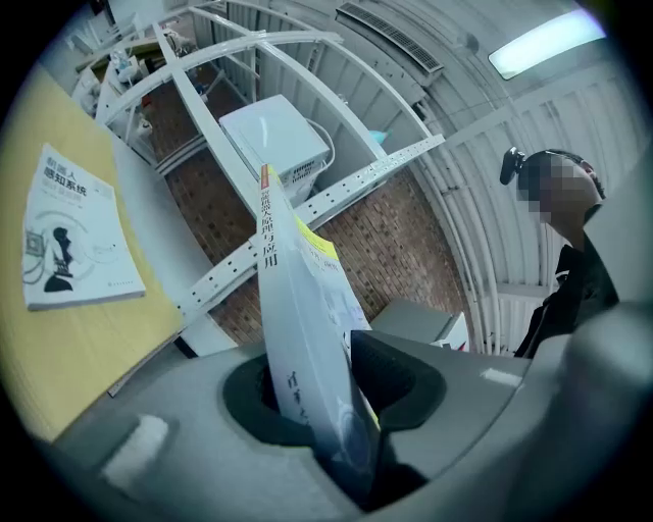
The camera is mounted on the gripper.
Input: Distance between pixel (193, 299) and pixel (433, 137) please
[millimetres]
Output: 1118
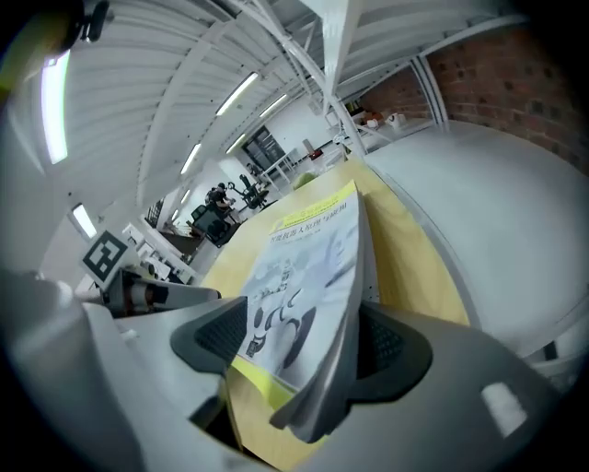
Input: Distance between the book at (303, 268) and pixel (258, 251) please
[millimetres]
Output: 181
